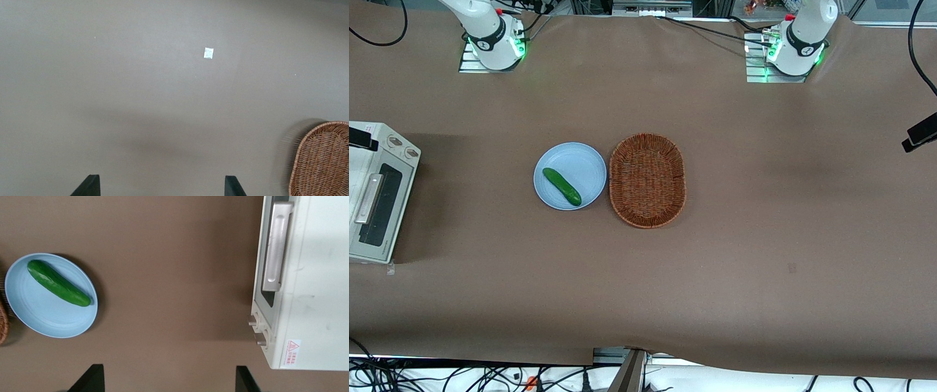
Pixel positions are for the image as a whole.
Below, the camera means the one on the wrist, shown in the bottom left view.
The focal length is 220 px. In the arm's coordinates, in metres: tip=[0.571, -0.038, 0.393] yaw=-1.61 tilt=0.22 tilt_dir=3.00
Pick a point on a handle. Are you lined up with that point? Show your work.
Handle: at (276, 245)
Spot straight below the gripper: (188, 255)
Offset right in the picture ~ 0.136 m
Offset up in the picture ~ 0.050 m
Picture right, in the arm's axes = (cos(yaw), sin(yaw)) = (cos(-1.61), sin(-1.61)) = (-0.039, -0.999)
Picture up, in the arm's axes = (-sin(yaw), cos(yaw)) = (0.999, -0.039)
Move = offset right * picture right + offset up * picture up = 0.136 * (-0.039, -0.999) + 0.050 * (0.999, -0.039) = (0.045, -0.138) m
Target = tip + move = (0.571, -0.038) + (0.045, -0.138) = (0.616, -0.176) m
Length of the move = sqrt(0.045**2 + (-0.138)**2) = 0.145 m
Lined up (within 0.02 m)? 0.145 >= 0.02, so no
